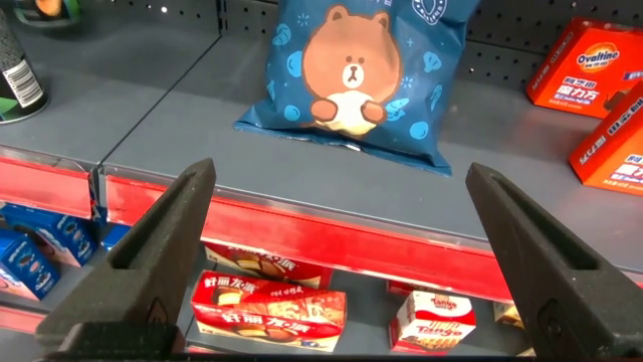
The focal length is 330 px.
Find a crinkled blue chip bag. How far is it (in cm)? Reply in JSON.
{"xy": [365, 55], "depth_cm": 26.7}
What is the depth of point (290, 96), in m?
0.286
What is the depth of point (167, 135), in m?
0.302
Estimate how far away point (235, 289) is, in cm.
50.9
